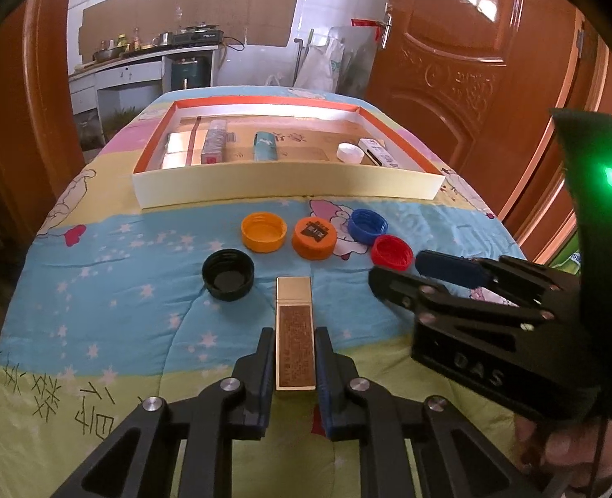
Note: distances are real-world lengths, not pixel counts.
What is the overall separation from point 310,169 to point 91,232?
0.184 meters

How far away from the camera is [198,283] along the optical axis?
5.54 inches

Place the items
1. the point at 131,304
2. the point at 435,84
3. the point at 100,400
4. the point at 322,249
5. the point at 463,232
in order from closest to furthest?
1. the point at 100,400
2. the point at 131,304
3. the point at 322,249
4. the point at 463,232
5. the point at 435,84

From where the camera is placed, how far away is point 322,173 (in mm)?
205

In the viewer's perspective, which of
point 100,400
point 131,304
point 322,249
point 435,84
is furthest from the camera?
point 435,84

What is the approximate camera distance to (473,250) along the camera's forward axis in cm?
21.6

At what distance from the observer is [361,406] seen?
0.227 ft

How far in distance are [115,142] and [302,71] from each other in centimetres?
154.5

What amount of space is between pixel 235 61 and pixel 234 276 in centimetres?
207.7

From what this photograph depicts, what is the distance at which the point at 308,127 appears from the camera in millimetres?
327

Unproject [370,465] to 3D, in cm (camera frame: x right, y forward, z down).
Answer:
(1.7, 4.5, 5.3)

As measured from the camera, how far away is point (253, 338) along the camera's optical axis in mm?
125

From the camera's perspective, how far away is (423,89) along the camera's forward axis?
26.55 inches

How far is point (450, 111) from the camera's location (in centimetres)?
59.7

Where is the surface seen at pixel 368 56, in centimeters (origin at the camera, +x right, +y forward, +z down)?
(40.9, 125.5, -123.4)

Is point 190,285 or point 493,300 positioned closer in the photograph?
point 190,285

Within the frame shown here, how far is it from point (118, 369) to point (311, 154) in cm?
26.2

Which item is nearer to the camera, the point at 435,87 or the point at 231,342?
the point at 231,342

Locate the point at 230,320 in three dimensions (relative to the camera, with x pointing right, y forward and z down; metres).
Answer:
(-0.041, 0.130, 0.038)

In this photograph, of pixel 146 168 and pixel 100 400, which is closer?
pixel 100 400

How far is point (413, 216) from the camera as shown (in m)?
0.229

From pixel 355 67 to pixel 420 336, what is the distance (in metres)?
1.815

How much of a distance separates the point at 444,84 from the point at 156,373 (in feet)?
2.975
